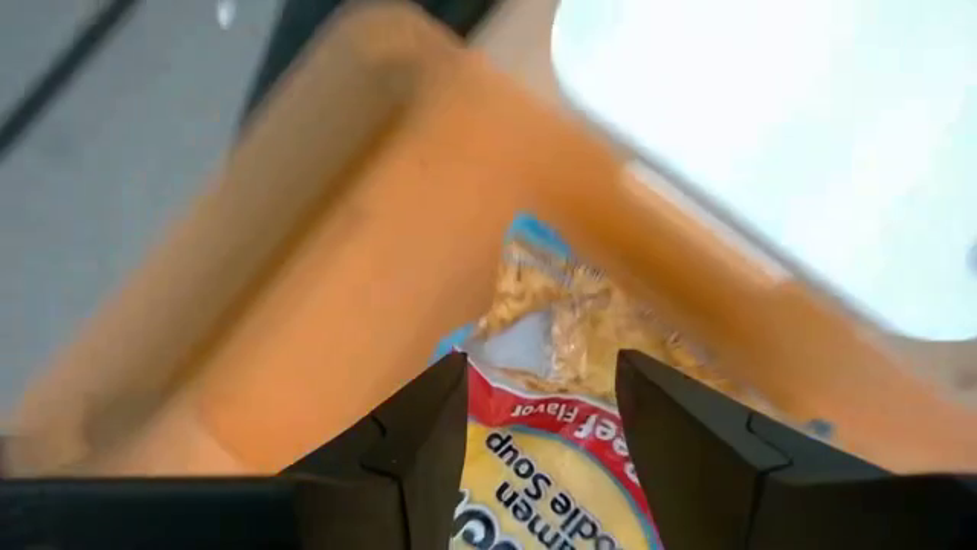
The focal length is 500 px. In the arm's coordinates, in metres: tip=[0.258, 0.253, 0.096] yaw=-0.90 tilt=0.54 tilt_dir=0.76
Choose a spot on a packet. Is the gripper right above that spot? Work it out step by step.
Packet: at (553, 381)
Going straight down, the gripper lands at: (533, 369)
Gap right in the picture ≈ 0.007 m
Gap up in the picture ≈ -0.004 m
Picture right, in the arm's axes = (cos(yaw), sin(yaw)) = (cos(-0.90), sin(-0.90)) = (0.622, -0.783)
Picture up, in the arm's axes = (-sin(yaw), cos(yaw)) = (0.783, 0.622)
Move = gap right · picture right + gap up · picture up = 0.007 · (0.622, -0.783) + (-0.004) · (0.783, 0.622) = (0.001, -0.008) m
Target = tip + move = (0.258, 0.253) + (0.001, -0.008) = (0.259, 0.245) m
Length of the move = √(0.001² + (-0.008)²) = 0.008 m
Lined up (within 0.02 m)? 0.008 < 0.02, so yes
